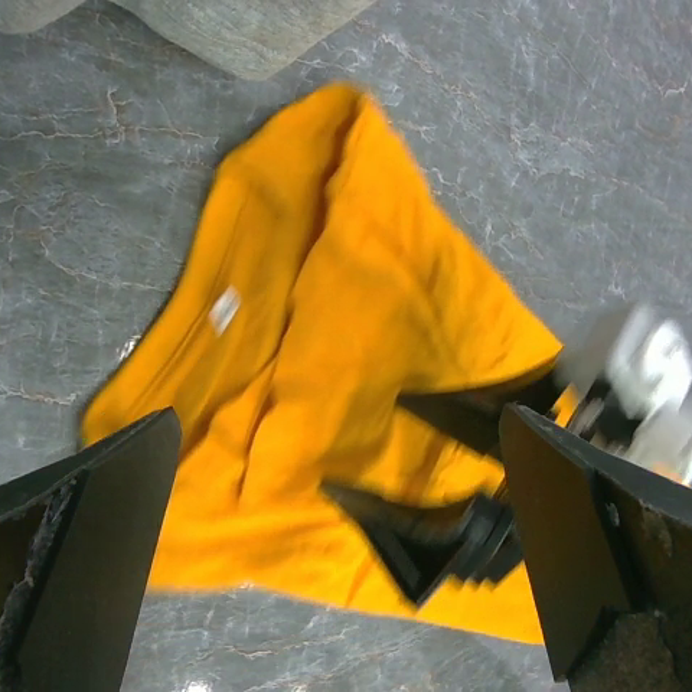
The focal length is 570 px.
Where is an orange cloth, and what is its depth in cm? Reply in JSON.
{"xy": [369, 302], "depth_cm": 32.4}
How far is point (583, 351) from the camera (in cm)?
20.6
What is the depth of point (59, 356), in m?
0.241
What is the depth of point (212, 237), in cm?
26.8
